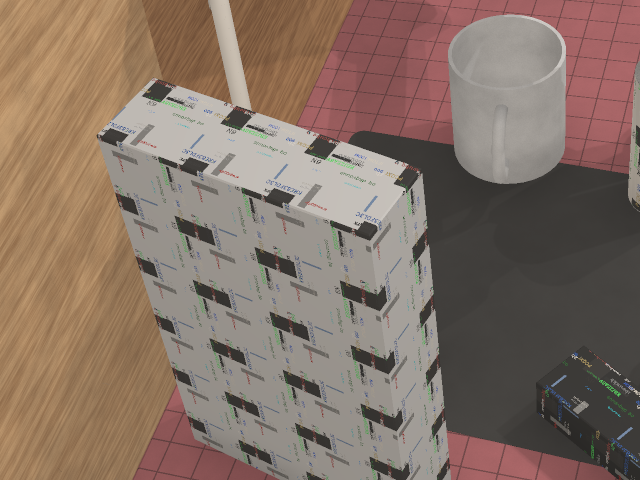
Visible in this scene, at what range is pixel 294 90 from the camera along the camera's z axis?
2.338m

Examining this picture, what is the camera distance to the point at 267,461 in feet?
3.122

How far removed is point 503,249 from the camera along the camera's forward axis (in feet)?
3.547

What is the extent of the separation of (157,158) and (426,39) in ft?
1.827

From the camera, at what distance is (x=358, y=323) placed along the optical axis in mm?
763

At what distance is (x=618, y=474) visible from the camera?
3.030ft

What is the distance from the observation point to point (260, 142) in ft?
2.483

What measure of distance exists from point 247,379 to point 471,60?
15.15 inches

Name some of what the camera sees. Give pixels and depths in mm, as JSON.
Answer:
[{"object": "mug", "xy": [509, 116], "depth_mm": 1075}]

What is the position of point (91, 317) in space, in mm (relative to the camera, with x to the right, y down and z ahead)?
(-247, 84, 1503)

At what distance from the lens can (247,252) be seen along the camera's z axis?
2.546 ft

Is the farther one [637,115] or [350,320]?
[637,115]

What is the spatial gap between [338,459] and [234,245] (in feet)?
0.614

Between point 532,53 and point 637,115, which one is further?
point 532,53

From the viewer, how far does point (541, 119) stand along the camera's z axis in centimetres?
108.5

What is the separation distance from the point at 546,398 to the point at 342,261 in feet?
0.914

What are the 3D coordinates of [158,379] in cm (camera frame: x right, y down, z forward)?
(-19.8, 17.1, 170.6)
